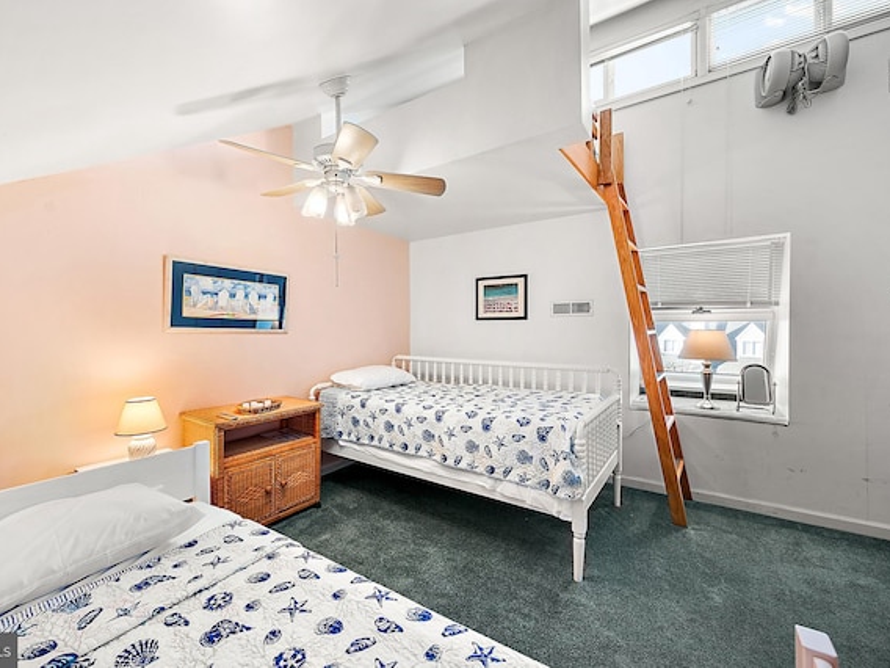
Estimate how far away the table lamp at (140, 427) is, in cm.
206.8
